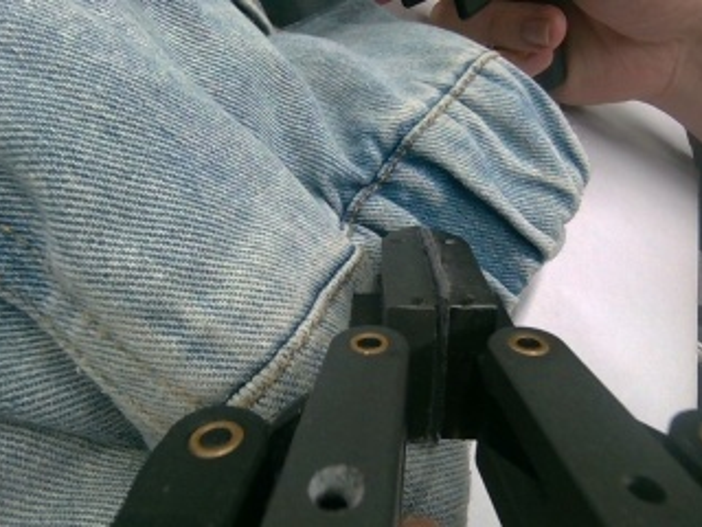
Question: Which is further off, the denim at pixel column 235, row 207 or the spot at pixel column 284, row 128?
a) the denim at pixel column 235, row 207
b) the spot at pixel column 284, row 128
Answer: b

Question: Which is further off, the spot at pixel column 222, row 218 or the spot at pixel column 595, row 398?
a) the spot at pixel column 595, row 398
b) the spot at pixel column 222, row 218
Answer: b

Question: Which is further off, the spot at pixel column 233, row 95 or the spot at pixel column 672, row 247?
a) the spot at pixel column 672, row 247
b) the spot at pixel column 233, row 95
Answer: a

